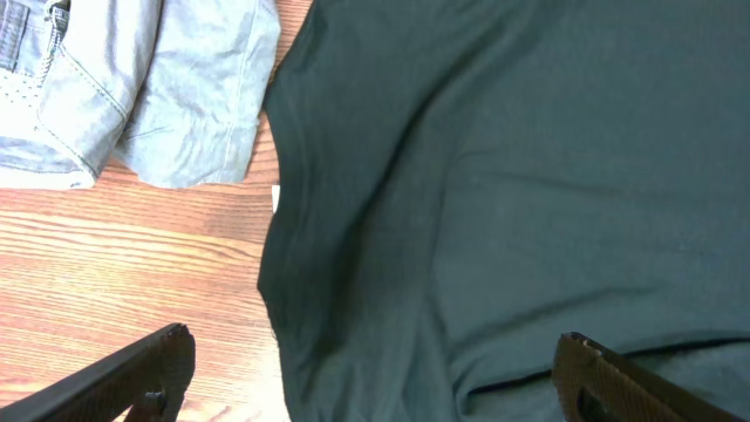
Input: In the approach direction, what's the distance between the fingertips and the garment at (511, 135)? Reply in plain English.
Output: For the fingertips to be even with the garment at (511, 135), the arm must advance 25 centimetres.
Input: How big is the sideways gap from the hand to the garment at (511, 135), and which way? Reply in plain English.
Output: The TCP must translate sideways to align with the garment at (511, 135), by 12 centimetres right.
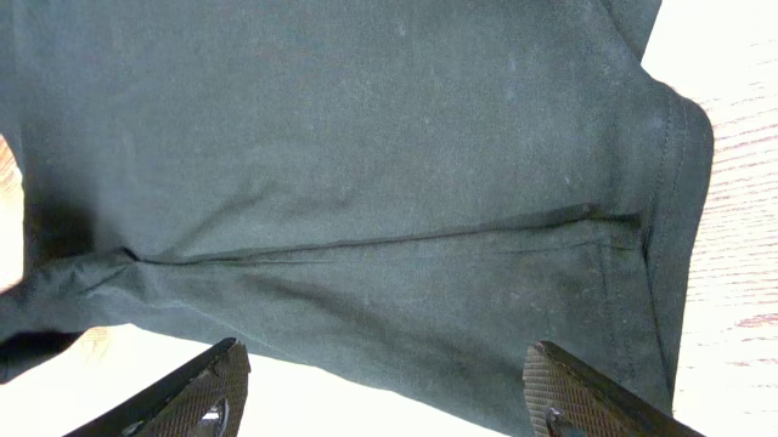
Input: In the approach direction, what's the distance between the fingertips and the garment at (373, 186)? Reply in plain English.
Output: For the fingertips to be even with the garment at (373, 186), the arm must advance 15 centimetres.
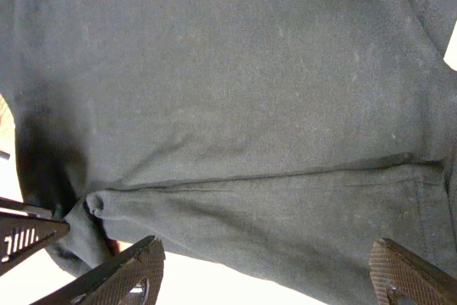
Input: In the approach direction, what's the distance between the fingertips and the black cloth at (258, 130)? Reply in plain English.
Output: For the fingertips to be even with the black cloth at (258, 130), the arm must advance 15 centimetres.
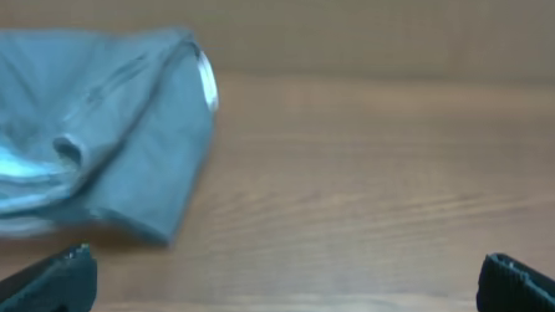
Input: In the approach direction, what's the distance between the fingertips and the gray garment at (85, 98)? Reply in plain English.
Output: For the fingertips to be even with the gray garment at (85, 98), the arm must advance 27 centimetres.
